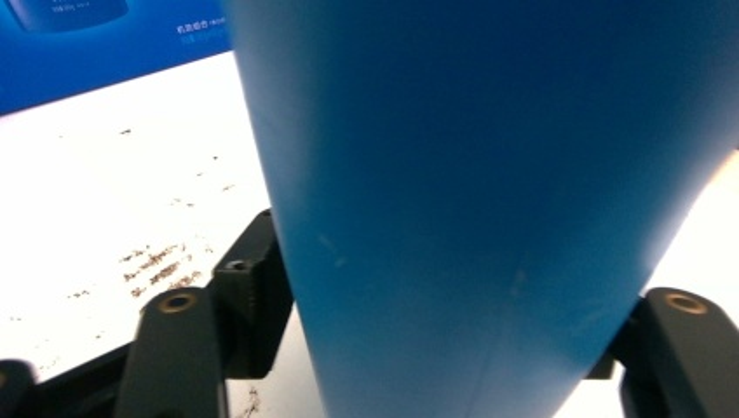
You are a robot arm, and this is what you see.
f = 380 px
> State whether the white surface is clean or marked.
Marked with dark brown specks
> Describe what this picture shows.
A large, smooth blue object that narrows toward the bottom of the view sits between black gripper fingers, above a white surface with dark brown marks and part of a printed blue item in the corner.
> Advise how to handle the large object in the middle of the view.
Grip gently from both sides
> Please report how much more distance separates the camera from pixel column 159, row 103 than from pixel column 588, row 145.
about 0.250 metres
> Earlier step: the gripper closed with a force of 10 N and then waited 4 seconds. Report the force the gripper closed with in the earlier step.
The gripper closed with a force of 10 N.
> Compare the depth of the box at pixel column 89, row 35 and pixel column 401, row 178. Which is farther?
the box at pixel column 89, row 35
